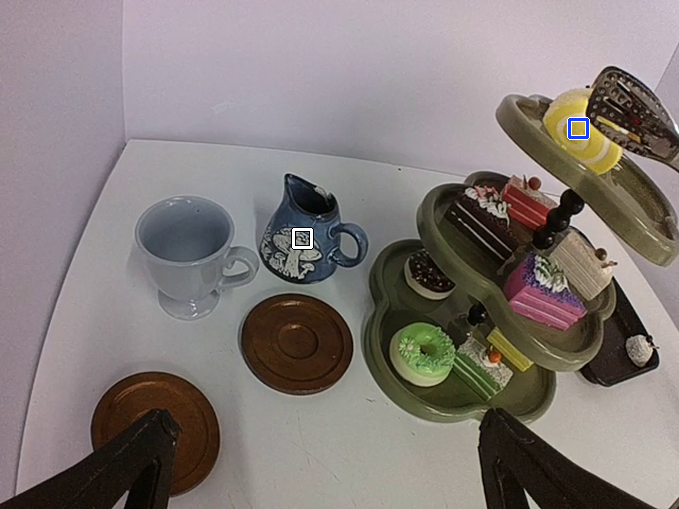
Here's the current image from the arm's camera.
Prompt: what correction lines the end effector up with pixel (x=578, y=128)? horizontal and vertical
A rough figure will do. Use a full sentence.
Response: In the wrist camera view, aligning the jaws with pixel (x=578, y=128) takes a move of 17 cm right and 8 cm up.

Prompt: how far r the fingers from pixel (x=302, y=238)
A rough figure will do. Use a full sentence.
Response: The distance from the fingertips to pixel (x=302, y=238) is 29 cm.

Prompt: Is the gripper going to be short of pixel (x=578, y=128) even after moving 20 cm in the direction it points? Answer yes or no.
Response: No

